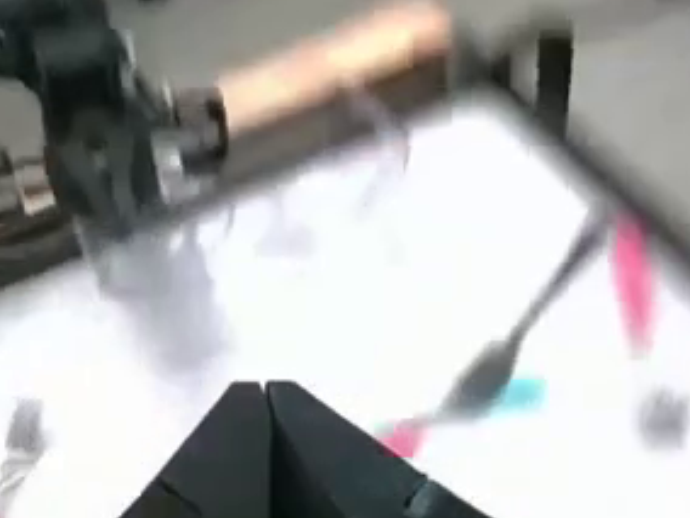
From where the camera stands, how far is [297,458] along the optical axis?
8.3cm

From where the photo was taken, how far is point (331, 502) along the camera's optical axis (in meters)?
0.072

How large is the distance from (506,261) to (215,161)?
0.249m

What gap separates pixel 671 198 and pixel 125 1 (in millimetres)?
1999

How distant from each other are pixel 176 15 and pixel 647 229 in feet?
7.781

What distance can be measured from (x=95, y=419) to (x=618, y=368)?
0.384 m

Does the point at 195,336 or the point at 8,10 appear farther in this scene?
the point at 195,336

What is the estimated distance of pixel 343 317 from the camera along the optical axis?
0.641 m

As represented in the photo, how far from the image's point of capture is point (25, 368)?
64.5 centimetres

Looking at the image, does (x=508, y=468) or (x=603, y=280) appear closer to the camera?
(x=508, y=468)

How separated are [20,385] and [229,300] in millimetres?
195

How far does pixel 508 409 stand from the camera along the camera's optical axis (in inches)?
22.44

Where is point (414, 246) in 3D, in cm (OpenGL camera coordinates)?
(5.2, 1.0, -68.0)

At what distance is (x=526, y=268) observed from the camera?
65.2 centimetres

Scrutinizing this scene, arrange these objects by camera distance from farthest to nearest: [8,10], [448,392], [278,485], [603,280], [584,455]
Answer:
[603,280]
[448,392]
[584,455]
[8,10]
[278,485]

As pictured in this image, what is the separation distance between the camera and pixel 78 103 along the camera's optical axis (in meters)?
0.500

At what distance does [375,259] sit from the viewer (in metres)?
0.678

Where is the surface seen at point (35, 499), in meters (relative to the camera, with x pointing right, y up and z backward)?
(-0.234, -0.183, -0.557)

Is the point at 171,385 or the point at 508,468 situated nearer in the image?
the point at 508,468

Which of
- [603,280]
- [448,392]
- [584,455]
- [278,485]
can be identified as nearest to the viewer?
[278,485]

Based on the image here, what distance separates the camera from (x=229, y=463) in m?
0.077

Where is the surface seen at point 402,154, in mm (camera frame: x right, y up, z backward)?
(48, 97, -762)

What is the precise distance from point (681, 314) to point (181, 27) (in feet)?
7.733
